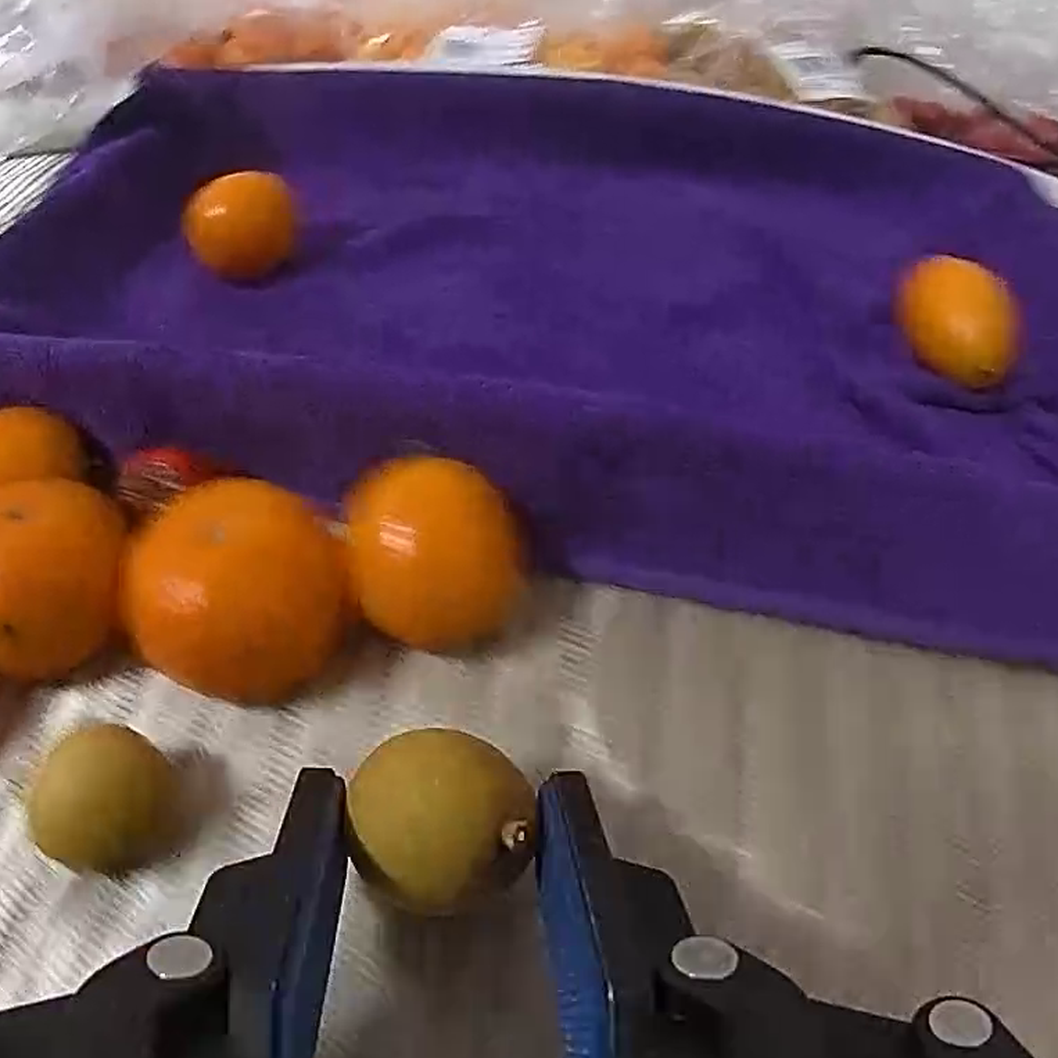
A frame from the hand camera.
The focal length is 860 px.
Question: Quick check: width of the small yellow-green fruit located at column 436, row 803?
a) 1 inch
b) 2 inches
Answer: a

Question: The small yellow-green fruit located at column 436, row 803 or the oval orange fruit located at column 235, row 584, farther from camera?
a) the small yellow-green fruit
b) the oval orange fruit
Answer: b

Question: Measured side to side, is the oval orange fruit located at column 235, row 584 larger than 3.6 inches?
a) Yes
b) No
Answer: b

